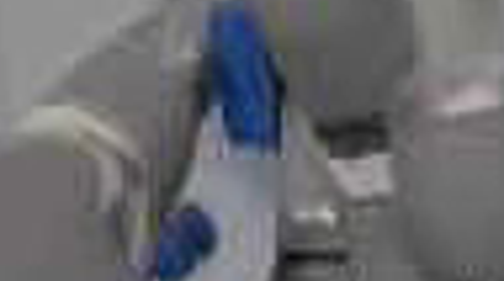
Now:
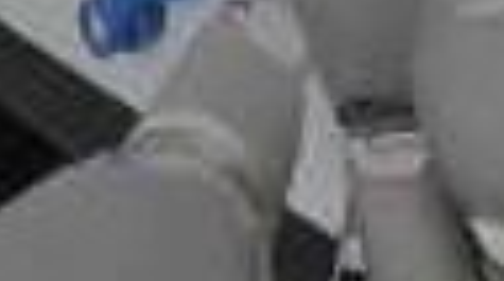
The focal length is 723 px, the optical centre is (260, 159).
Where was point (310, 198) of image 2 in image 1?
out of view
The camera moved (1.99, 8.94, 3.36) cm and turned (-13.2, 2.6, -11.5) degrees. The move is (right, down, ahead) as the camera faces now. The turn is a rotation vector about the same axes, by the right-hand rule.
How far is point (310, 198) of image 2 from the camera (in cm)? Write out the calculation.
In image 1: out of view, so can't triangulate
Estimated depth ≈ 20.7 cm
